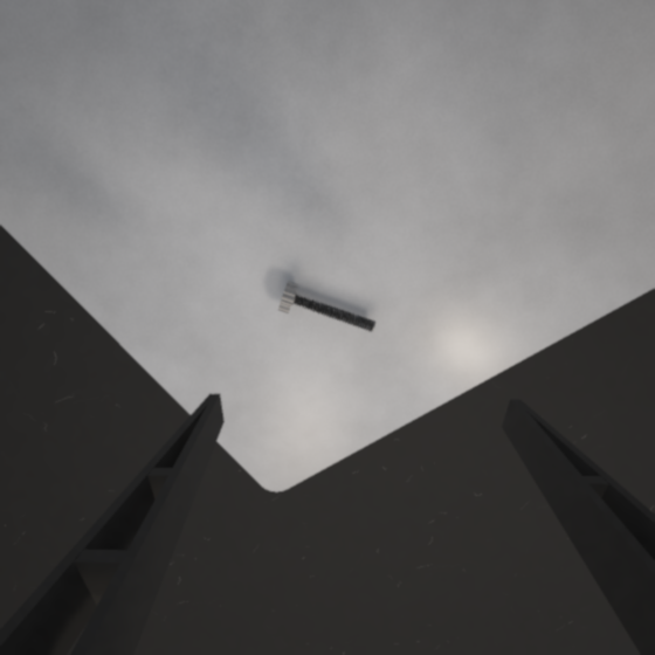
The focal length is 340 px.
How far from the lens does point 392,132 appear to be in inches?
5.36

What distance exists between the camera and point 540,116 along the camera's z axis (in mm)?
134

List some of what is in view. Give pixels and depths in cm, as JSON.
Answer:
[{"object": "bolt", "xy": [322, 309], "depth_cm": 15.3}]

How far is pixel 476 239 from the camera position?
0.151 meters

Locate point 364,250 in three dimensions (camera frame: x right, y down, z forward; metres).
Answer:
(0.017, -0.035, 0.153)

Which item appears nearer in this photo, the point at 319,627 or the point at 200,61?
the point at 200,61

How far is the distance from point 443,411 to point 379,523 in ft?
0.296

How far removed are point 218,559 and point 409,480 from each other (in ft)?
0.462

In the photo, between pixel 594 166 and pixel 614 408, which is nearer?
pixel 594 166

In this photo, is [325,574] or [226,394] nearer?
[226,394]

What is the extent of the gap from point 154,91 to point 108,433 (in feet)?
0.562

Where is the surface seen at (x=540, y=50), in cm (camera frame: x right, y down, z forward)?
(8.1, -10.4, 12.7)

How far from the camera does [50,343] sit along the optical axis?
0.555ft

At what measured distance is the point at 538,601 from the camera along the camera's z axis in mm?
244

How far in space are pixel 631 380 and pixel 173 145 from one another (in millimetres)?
250

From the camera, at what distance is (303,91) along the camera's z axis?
0.430ft

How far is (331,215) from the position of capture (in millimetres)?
147

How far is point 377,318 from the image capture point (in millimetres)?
165
